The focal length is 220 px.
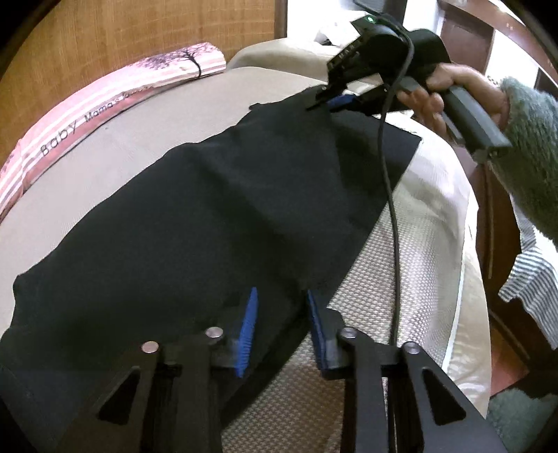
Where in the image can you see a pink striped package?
(104, 104)

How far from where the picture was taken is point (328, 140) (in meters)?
0.216

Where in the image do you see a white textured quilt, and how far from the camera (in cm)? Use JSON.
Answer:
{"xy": [419, 261], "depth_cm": 14.8}

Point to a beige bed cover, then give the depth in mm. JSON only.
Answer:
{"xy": [140, 115], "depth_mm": 292}

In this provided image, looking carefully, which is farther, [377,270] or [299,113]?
[299,113]

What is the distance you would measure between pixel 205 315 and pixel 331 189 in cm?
14.0

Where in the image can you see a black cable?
[392,210]

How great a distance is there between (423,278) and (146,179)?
9.89 inches

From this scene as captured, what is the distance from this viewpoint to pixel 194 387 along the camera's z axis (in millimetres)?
47

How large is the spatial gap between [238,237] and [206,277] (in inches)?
1.40

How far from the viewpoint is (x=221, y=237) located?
0.478 feet

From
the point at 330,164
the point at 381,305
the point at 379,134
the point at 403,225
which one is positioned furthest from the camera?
the point at 379,134

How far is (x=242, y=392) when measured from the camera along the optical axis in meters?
0.095

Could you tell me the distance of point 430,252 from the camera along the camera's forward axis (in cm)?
15.4

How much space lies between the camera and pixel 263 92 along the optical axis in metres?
0.343

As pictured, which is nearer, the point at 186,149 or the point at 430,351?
the point at 430,351

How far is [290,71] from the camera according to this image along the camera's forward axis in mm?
530

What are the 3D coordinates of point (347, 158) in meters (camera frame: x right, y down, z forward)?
(0.071, -0.082, 0.209)

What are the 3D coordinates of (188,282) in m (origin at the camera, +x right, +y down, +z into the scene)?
(-0.058, 0.030, 0.125)

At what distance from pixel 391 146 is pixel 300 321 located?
0.808 ft

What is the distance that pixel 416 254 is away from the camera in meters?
0.152

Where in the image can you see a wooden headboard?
(140, 35)
